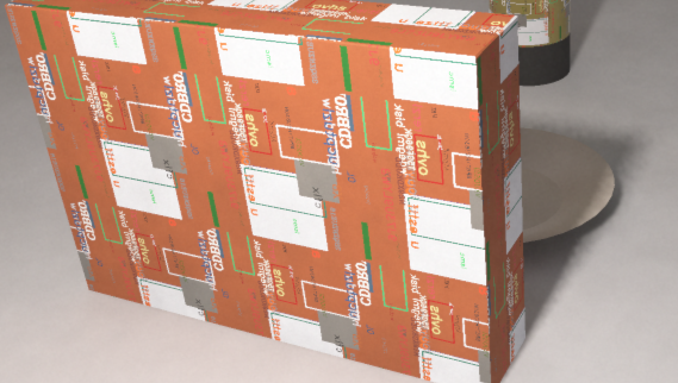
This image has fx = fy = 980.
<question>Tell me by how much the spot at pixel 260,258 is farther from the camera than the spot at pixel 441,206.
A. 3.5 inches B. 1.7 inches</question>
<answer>A. 3.5 inches</answer>
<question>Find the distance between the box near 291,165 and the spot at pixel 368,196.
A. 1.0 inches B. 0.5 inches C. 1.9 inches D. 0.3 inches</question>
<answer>C. 1.9 inches</answer>
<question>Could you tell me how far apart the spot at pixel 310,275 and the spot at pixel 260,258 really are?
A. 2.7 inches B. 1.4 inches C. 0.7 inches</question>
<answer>B. 1.4 inches</answer>
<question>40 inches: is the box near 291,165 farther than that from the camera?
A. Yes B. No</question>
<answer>B. No</answer>
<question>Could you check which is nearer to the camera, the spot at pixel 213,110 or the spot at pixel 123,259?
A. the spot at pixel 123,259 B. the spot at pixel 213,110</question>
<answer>B. the spot at pixel 213,110</answer>
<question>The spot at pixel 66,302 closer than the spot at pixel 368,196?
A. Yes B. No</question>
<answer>B. No</answer>
